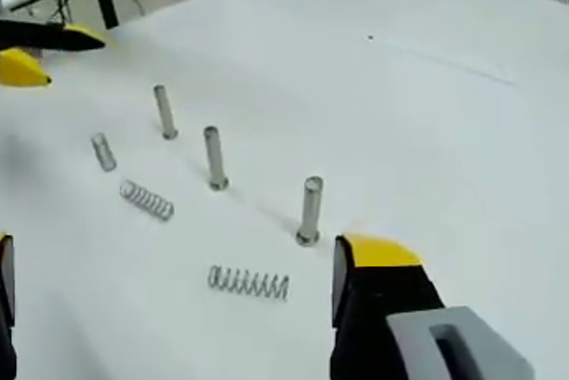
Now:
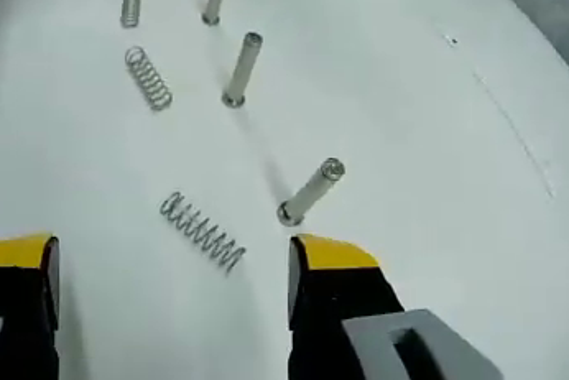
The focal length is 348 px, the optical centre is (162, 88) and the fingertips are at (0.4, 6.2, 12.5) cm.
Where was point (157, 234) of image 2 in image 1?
[213, 303]
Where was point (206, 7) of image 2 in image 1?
[162, 126]
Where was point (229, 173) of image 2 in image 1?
[244, 234]
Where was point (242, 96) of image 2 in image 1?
[224, 177]
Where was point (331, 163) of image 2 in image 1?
[310, 180]
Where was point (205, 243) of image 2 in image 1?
[255, 289]
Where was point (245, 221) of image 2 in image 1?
[276, 258]
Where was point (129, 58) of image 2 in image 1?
[123, 192]
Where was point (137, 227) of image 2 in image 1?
[194, 306]
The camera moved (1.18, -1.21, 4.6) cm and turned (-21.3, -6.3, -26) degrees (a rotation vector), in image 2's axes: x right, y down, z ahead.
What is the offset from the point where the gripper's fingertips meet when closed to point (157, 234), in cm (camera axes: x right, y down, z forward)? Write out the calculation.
Same point in image 1: (213, 303)
Lens distortion: too large to triangulate
Depth by eye ≈ 17.4 cm
Right of the camera ≈ -0.3 cm
Down from the camera ≈ 7.8 cm
Offset = (right, down, depth) − fingertips = (-0.3, 7.8, 17.4) − (0.4, 6.2, 12.5) = (-0.7, 1.6, 4.9) cm
Between the fingers? no
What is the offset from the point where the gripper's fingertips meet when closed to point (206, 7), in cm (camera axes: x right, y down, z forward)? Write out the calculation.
Same point in image 1: (162, 126)
Lens distortion: small
Without the rotation = (162, 126) rotated by (21.3, 6.3, 26) degrees = (213, 4)
Shift in x = 213 − 206 = 7 px, too small to triangulate
Depth by eye ≈ 29.8 cm
Right of the camera ≈ 3.9 cm
Down from the camera ≈ -7.1 cm
Offset = (right, down, depth) − fingertips = (3.9, -7.1, 29.8) − (0.4, 6.2, 12.5) = (3.5, -13.3, 17.3) cm
Between the fingers? no
